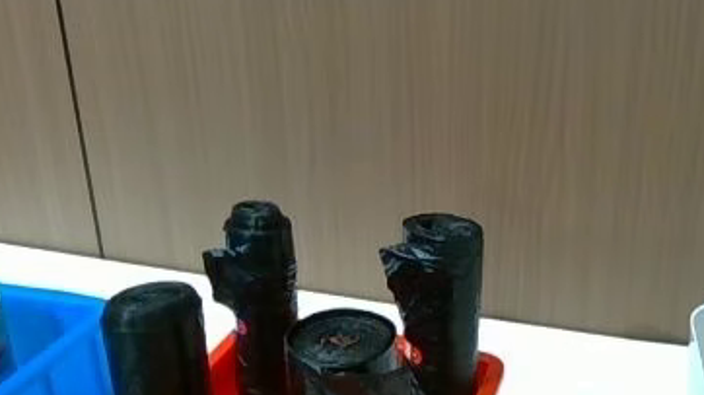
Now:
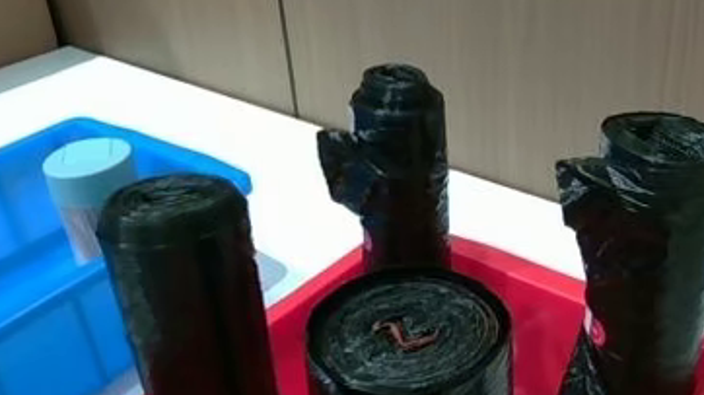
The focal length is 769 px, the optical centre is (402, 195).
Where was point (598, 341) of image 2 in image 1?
[417, 361]
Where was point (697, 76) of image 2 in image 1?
[435, 191]
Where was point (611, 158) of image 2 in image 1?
[411, 242]
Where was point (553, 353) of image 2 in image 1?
hidden
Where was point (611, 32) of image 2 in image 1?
[373, 165]
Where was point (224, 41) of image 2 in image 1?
[23, 198]
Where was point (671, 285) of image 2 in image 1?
[457, 313]
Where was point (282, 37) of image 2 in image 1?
[87, 190]
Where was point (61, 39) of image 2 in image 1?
out of view
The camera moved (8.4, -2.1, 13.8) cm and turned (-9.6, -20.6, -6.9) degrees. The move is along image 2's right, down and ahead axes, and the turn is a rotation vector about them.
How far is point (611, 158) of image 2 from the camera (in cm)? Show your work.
Match in image 1: (411, 242)
Lens distortion: small
Corrected for the turn = (411, 242) rotated by (9.6, 20.6, 6.9) degrees = (704, 129)
Shift in x = 704 - 611 = 93 px
Pixels from centre = 704 - 402 = 302 px
Depth = (focal length · move right - pixels from centre · move ahead) / shift = (769 · 8.4 - 302 · 13.8) / 93 = (6459.6 - 4167.6) / 93 = 2292 / 93 = 24.6 cm
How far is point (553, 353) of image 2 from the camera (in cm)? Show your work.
Match in image 1: hidden, so can't triangulate
Estimated depth ≈ 34.9 cm
